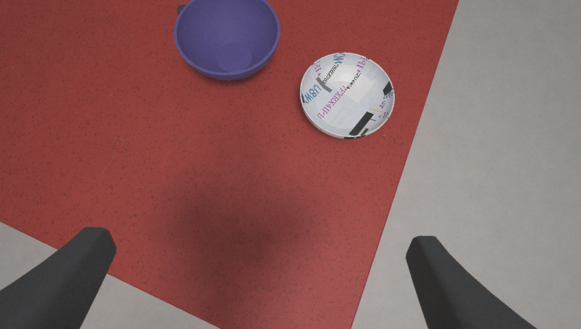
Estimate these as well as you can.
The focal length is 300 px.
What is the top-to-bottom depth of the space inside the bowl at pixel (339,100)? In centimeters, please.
2.8 cm
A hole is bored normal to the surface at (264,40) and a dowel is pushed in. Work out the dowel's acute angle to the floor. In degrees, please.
40°
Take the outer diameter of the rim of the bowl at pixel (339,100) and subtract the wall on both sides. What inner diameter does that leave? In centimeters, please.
11.3 cm
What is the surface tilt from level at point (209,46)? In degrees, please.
43°
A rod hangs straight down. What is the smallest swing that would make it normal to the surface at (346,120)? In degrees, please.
0°
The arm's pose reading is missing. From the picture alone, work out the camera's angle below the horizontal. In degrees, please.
73°
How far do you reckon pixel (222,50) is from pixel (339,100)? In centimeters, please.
17.5 cm
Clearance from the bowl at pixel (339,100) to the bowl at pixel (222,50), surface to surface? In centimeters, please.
4.4 cm
